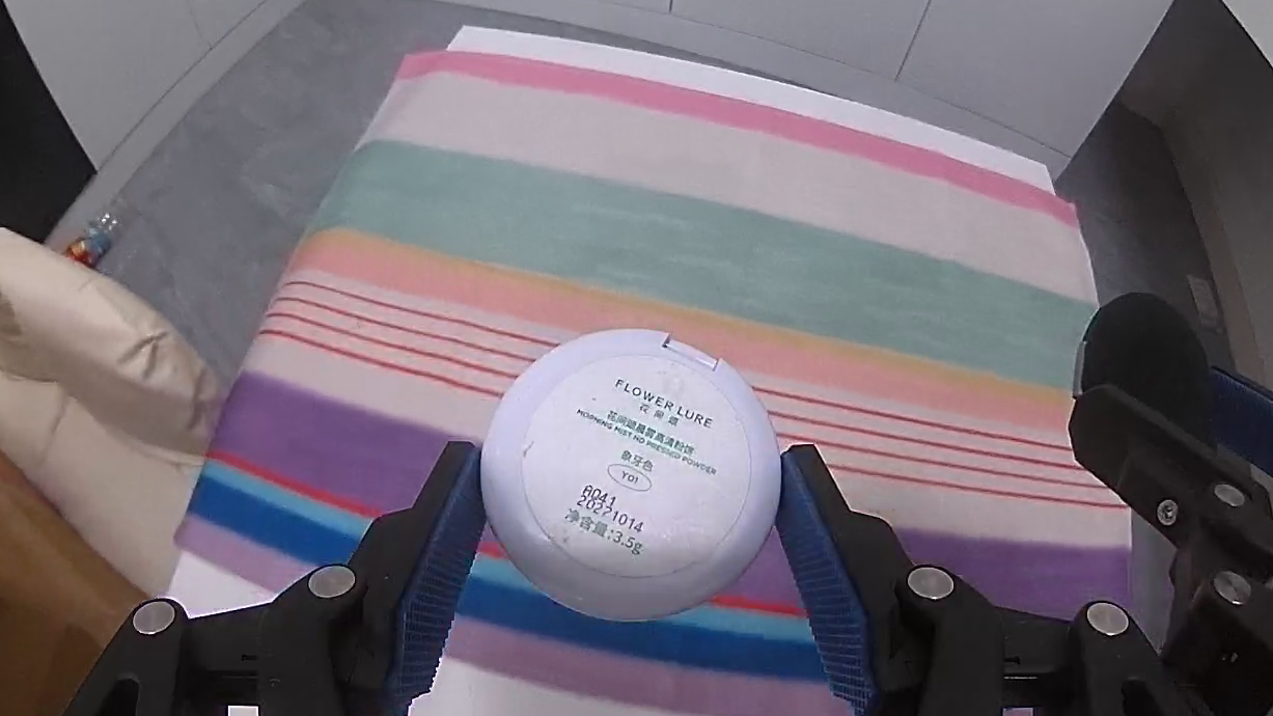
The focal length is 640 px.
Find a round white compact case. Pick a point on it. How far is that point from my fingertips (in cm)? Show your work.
Where the fingertips would meet: at (625, 463), depth ≈ 13.1 cm
Round white compact case: at (628, 459), depth ≈ 11.3 cm
Forward = object depth - fingertip depth = 11.3 - 13.1 = -1.8 cm
Right of the fingertips ≈ 0.1 cm
Down from the fingertips ≈ -0.5 cm
Distance = sqrt(forward^2 + right^2 + down^2) = sqrt((-1.8)^2 + 0.1^2 + (-0.5)^2) = 1.9 cm
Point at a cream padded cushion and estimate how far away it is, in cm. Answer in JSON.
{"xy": [91, 393], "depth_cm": 29.7}
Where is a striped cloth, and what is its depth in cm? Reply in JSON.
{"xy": [898, 295], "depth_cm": 39.3}
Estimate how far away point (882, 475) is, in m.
0.325
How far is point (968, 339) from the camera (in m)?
0.379
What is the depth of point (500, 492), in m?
0.110
